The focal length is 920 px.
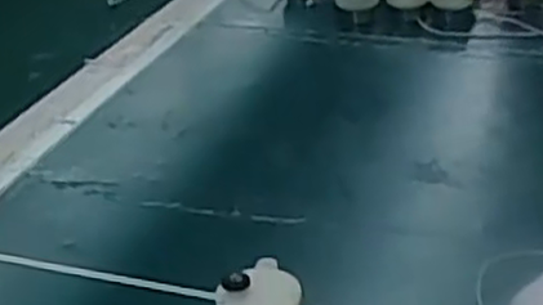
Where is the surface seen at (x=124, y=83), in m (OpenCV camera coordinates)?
(-0.092, -0.043, 0.575)

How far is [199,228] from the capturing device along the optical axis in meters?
0.437

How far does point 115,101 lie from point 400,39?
0.707 ft

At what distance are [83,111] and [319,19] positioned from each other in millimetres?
207

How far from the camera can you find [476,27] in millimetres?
662

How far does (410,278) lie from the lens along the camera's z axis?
397mm

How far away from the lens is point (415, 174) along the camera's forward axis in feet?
1.564

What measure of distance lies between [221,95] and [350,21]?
14.5 centimetres

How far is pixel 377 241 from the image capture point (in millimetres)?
419

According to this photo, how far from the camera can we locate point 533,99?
0.550m

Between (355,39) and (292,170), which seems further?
(355,39)

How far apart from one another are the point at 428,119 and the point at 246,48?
0.157m

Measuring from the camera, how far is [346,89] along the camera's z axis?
0.577 metres

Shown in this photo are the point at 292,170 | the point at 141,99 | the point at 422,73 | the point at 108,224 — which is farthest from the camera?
the point at 422,73

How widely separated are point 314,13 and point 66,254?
1.118 feet

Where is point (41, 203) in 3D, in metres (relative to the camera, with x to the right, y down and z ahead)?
(-0.111, 0.025, 0.445)

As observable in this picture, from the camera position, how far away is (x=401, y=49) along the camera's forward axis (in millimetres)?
638

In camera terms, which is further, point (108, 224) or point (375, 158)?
point (375, 158)

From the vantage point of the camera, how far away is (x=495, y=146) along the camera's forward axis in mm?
498

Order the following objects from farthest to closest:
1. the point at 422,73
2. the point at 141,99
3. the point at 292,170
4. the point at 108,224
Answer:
the point at 422,73, the point at 141,99, the point at 292,170, the point at 108,224

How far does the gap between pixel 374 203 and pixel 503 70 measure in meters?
0.191

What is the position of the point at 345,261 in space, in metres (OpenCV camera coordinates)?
(0.032, 0.048, 0.401)

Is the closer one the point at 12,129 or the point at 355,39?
the point at 12,129
